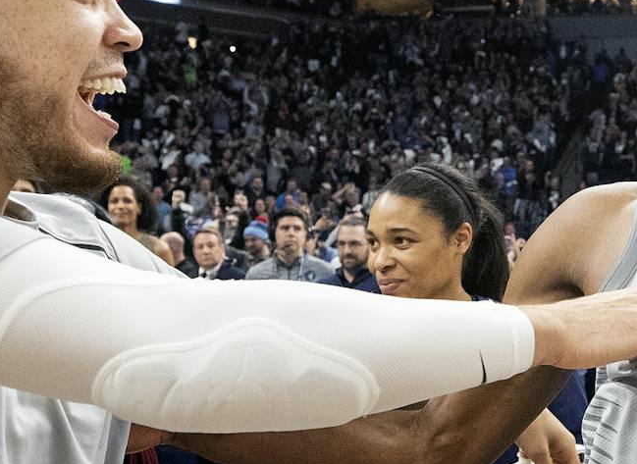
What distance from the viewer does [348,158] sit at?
59.8ft

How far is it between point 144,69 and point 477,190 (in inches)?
666

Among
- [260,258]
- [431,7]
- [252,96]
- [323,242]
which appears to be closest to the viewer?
[260,258]

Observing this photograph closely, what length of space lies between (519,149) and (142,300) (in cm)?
1855

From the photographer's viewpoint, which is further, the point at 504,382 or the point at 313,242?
the point at 313,242

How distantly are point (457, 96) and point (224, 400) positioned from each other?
2047 centimetres

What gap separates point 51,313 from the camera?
1123 millimetres

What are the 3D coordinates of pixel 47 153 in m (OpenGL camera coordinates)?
(-0.39, 0.11, -1.51)

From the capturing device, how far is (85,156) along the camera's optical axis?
1556mm

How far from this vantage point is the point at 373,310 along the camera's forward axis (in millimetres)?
1216

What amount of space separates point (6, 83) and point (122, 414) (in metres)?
0.56

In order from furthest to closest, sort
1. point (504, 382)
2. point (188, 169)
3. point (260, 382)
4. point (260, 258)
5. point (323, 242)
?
point (188, 169) → point (323, 242) → point (260, 258) → point (504, 382) → point (260, 382)

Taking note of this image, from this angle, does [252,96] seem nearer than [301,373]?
No

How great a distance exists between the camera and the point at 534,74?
21531 millimetres

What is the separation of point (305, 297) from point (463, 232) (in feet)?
5.94

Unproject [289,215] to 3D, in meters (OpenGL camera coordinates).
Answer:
(-0.21, 0.12, -7.47)

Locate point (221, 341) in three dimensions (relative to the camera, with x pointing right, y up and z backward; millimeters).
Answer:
(-108, -124, -1157)

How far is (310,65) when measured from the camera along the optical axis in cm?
2146

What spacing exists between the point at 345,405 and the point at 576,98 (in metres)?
20.5

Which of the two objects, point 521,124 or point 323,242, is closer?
point 323,242

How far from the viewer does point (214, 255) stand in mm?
8265

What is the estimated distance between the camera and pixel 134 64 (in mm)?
19651

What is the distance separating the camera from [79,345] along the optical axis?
3.68ft
